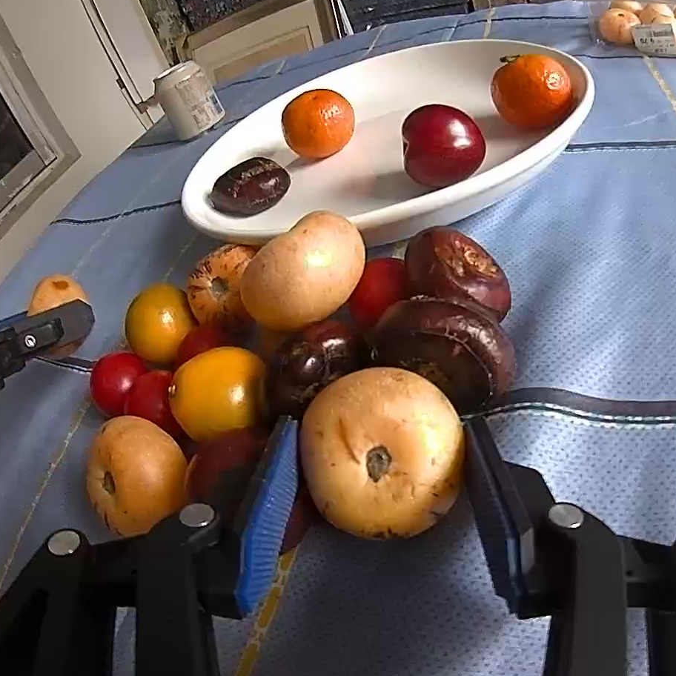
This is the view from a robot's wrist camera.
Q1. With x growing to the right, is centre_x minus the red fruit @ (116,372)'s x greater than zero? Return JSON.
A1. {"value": "yes"}

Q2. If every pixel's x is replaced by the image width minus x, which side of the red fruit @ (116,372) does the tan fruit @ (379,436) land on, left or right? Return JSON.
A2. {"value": "left"}

